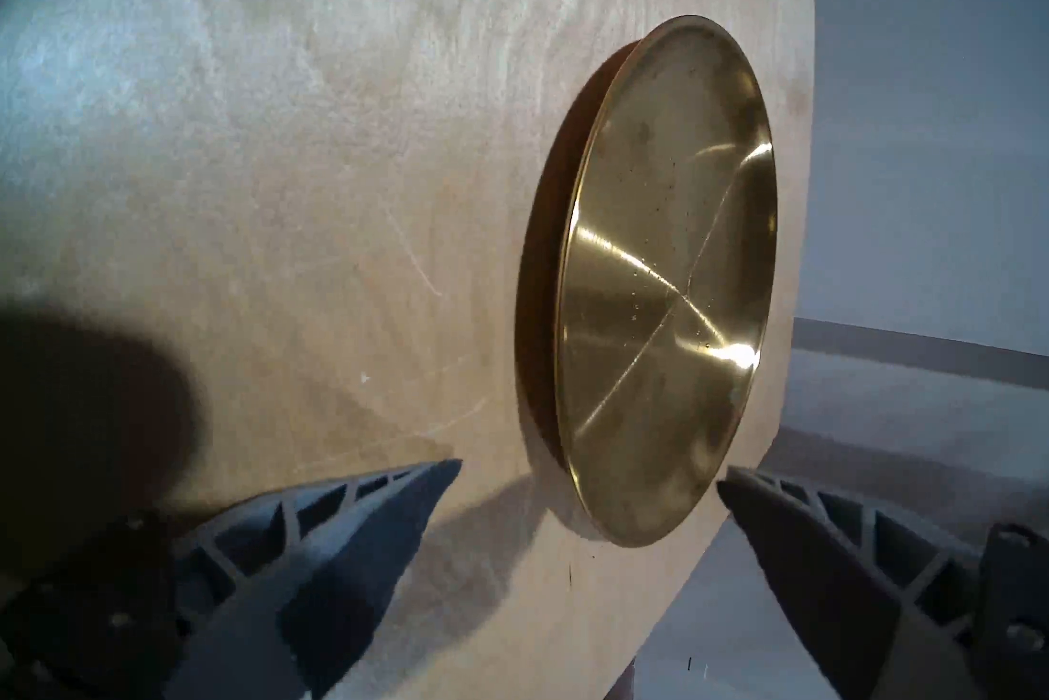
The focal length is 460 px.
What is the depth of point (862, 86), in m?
1.232
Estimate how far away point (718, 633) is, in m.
1.911
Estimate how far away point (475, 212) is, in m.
0.109
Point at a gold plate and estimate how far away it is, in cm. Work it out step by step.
Pixel: (667, 264)
Edges: (627, 545), (702, 18)
Span in pixels = √((702 - 627)² + (545 - 18)²) = 532 px
True span ≈ 20.9 cm
Depth = focal length × true span / span in pixels = 460 × 20.9 / 532 = 18.1 cm
